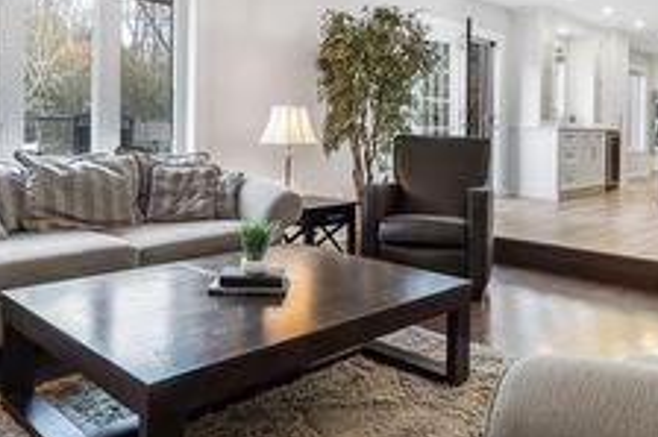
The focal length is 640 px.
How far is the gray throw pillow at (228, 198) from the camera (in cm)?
373.4
